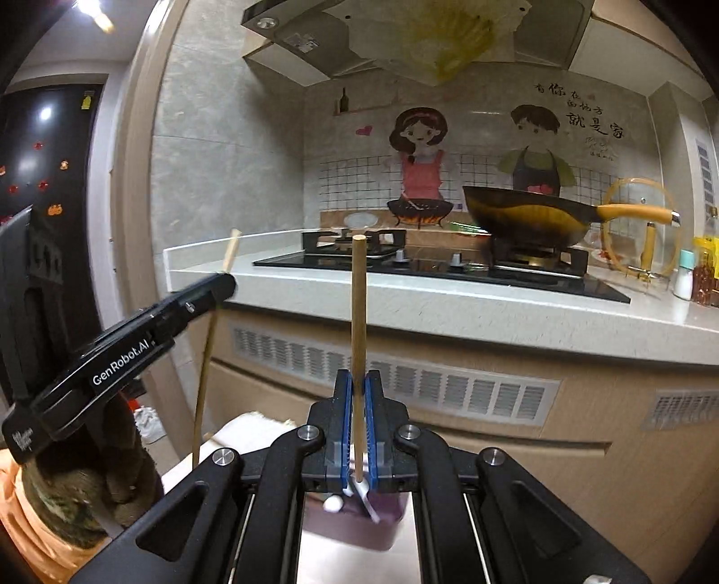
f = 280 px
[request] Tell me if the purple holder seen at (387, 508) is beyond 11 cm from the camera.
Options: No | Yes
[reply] Yes
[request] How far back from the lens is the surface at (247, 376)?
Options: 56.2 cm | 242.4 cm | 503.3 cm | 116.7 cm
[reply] 56.2 cm
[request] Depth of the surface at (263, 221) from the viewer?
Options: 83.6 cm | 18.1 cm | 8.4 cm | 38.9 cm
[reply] 83.6 cm
